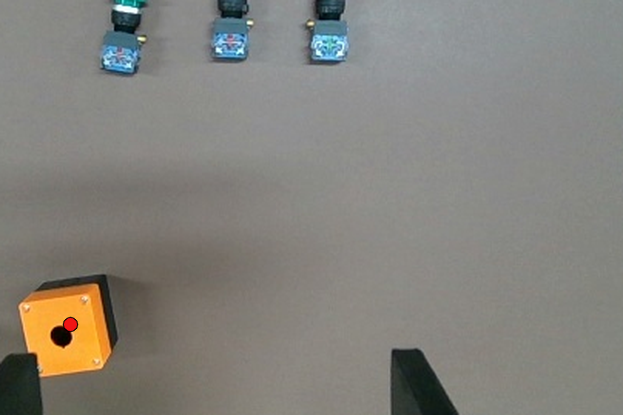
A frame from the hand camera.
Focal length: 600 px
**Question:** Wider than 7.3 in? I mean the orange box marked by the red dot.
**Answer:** nope

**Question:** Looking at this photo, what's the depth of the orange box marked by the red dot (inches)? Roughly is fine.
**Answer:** 23 in

